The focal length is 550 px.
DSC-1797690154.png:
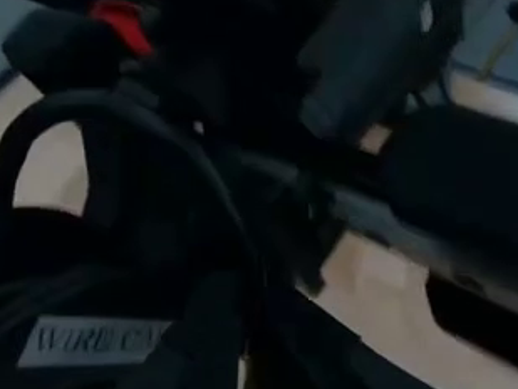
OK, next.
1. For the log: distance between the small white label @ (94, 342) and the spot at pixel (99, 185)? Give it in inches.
1.9 inches
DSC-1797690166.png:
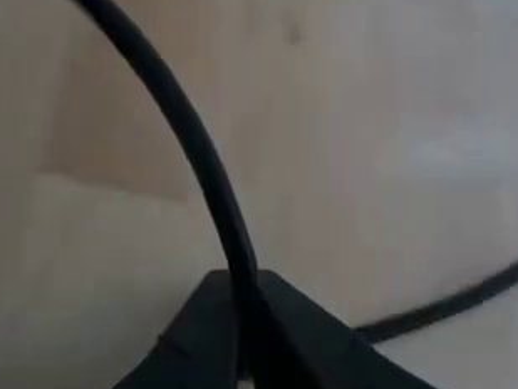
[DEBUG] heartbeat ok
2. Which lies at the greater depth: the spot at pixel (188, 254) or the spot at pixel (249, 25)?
the spot at pixel (249, 25)
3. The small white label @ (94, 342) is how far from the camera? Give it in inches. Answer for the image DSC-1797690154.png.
4.2 inches
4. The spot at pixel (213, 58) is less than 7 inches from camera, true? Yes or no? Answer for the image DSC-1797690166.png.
yes
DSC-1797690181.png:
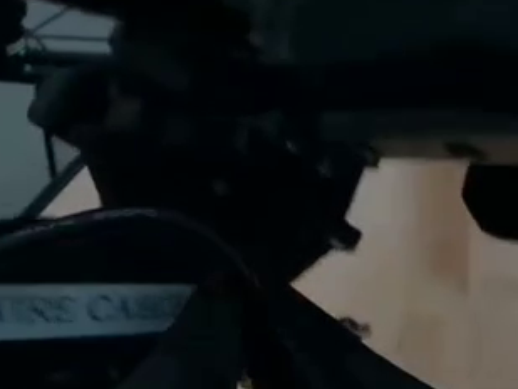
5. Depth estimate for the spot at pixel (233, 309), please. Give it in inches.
3.3 inches
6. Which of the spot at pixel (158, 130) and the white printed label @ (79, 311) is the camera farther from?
the spot at pixel (158, 130)
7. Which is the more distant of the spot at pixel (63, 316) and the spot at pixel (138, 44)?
the spot at pixel (138, 44)
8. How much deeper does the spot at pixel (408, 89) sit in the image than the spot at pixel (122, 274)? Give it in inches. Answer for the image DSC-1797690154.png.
0.8 inches
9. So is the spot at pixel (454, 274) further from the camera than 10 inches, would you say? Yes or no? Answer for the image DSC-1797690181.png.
yes
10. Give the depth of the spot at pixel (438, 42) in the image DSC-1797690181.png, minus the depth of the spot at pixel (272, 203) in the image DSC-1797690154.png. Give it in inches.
-2.0 inches
